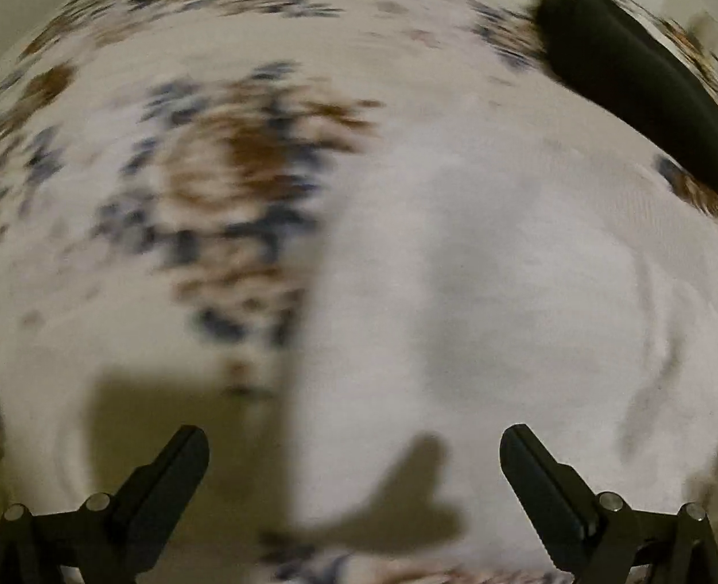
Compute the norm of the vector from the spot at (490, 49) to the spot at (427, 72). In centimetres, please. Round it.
Around 9 cm.
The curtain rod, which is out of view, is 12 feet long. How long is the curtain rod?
The curtain rod is 12 feet long.
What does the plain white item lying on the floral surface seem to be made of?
Cloth or fabric
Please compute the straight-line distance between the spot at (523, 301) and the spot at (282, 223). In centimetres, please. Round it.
Around 13 cm.
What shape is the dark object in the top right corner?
It is long and narrow, with a rounded end.
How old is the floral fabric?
I can't tell the fabric's age from the photo.
